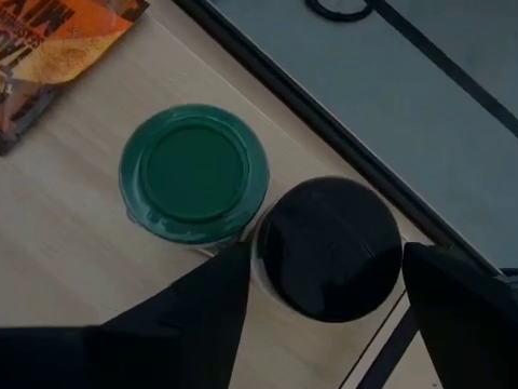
- For alignment with the dark-lidded jar near (328,249), how much vertical motion in the tool frame does the gripper need?
- up by 0.8 centimetres
- How far from the camera would you say the dark-lidded jar near (328,249) is?
- 9.6 centimetres
